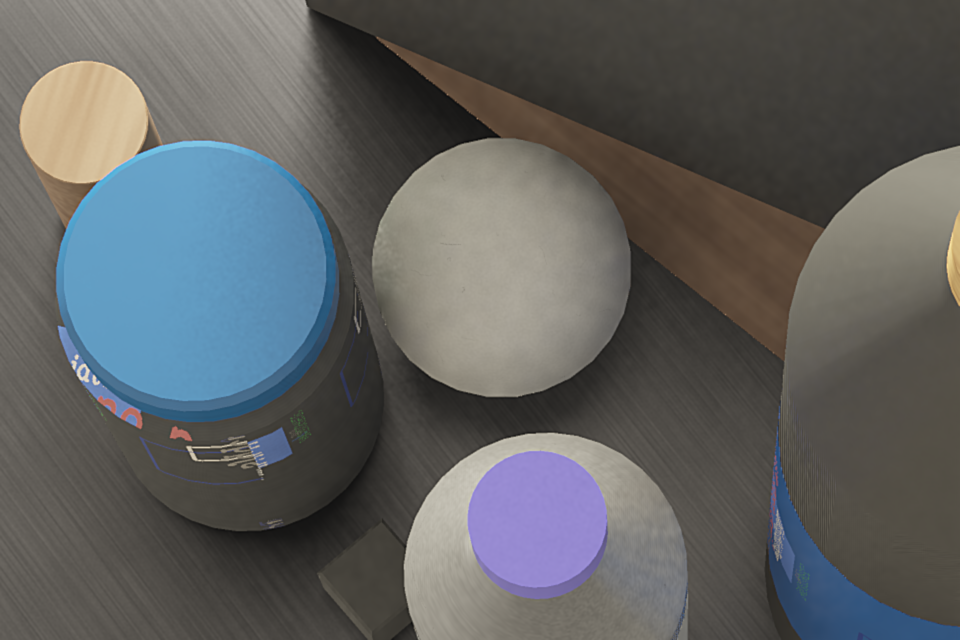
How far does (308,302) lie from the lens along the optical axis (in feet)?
3.16

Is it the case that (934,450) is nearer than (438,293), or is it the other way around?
(934,450)

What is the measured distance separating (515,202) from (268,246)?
0.294 feet

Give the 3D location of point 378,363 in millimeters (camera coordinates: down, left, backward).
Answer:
(11, 26, -1070)

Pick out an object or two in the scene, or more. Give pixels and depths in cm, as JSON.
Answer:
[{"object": "bottle", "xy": [547, 548], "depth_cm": 88.6}, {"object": "block", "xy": [371, 583], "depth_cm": 105.7}]

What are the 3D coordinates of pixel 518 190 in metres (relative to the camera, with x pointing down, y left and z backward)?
(-0.032, -0.010, -1.037)

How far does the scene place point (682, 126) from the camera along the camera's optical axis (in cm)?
106.8

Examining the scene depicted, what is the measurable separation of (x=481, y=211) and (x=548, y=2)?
0.06 m

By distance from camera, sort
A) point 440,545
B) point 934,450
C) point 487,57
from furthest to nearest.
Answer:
1. point 487,57
2. point 440,545
3. point 934,450

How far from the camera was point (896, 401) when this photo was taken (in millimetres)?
818

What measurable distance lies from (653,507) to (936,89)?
0.383 ft

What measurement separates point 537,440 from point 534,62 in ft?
0.52

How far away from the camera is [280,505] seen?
105.6 centimetres

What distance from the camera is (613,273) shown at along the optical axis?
3.435 feet

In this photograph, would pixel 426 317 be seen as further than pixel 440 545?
Yes

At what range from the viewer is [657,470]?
3.553 feet

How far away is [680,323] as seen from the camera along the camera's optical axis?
1.09 m

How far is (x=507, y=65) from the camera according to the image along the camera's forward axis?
1087mm
